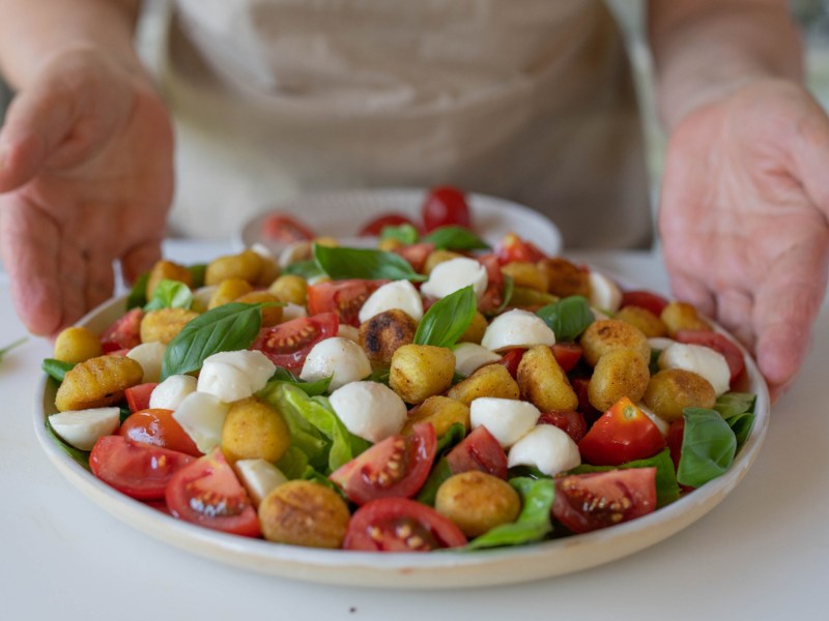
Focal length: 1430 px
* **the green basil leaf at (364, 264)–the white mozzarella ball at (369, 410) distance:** 15.7 cm
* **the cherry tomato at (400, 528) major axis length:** 3.7 cm
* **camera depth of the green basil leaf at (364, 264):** 64.9 cm
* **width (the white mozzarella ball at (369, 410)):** 2.8 cm
